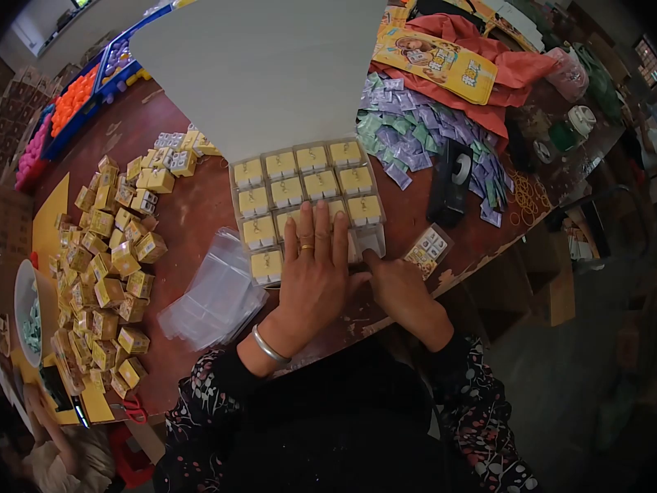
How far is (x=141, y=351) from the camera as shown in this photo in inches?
14.01

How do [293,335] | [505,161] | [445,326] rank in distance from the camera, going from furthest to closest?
[505,161], [445,326], [293,335]

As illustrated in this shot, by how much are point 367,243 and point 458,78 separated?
1.390ft

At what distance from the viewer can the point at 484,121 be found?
408 mm

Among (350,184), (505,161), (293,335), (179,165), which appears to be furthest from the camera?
(505,161)

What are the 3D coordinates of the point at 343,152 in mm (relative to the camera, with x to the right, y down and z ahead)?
(23, -146, 370)

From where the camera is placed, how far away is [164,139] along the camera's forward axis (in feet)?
1.392

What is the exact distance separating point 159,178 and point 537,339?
1.420m

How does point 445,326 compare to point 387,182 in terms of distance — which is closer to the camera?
point 445,326

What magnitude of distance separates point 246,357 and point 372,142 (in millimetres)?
426

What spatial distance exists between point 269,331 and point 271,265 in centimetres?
9.6

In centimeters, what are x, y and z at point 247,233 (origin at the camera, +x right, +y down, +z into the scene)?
(-11.4, -1.9, 34.4)

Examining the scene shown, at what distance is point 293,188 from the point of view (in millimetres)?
362

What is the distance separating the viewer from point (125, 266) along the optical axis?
349 mm

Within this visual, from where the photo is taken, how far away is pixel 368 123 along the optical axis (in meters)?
0.453

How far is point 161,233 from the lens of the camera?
430 mm

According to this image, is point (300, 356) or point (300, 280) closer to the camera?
point (300, 280)

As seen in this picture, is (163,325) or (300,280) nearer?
(300,280)

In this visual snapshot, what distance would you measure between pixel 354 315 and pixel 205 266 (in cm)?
26.7

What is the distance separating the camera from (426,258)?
37.6cm

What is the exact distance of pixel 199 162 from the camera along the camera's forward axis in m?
0.451

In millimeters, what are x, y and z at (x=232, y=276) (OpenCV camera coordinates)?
(-159, 50, 393)

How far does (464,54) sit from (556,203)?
1.440ft
